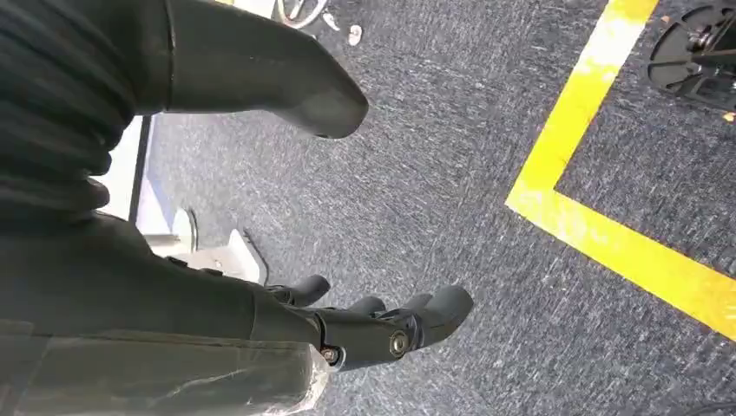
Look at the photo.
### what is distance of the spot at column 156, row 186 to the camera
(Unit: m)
2.073 metres

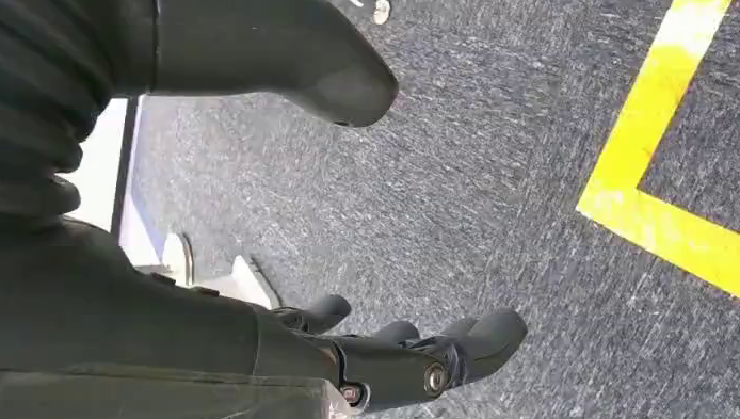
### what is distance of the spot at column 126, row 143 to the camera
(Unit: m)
2.269 metres

